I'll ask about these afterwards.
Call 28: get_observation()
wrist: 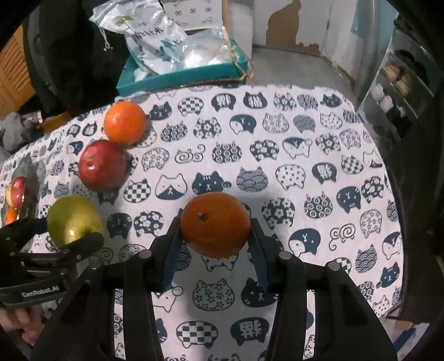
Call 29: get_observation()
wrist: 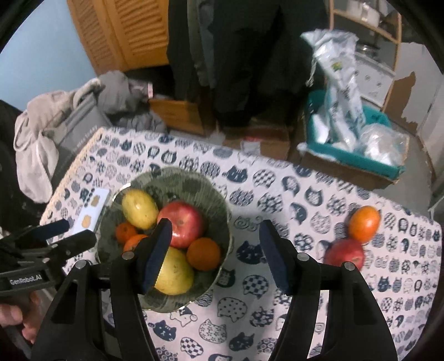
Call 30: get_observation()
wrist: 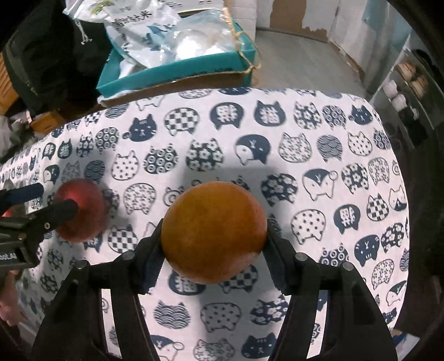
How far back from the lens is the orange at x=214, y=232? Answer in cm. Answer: The camera is 7.8 centimetres from the orange at x=214, y=232.
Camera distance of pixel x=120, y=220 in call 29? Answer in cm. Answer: About 29.7 centimetres.
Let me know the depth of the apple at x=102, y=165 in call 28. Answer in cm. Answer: Looks like 17.7 centimetres.
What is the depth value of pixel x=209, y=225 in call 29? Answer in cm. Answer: 27.0 centimetres.
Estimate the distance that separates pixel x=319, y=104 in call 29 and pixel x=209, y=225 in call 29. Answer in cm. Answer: They're about 52.2 centimetres apart.
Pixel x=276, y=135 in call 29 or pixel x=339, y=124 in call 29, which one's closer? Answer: Should be pixel x=339, y=124 in call 29.
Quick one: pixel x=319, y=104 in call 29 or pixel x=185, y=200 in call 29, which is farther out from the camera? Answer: Pixel x=319, y=104 in call 29 sits farther back.
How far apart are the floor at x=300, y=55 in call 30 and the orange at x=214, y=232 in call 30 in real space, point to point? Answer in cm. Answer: I'd say 128.6 centimetres.
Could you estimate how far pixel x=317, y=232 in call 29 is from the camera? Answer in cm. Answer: I'd estimate 24.0 centimetres.
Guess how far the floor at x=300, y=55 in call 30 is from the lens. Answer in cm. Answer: 83.1 centimetres, roughly.
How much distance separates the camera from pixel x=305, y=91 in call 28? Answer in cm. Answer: Estimated at 24.8 centimetres.
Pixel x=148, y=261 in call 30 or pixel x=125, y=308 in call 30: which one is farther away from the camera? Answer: It's pixel x=148, y=261 in call 30.
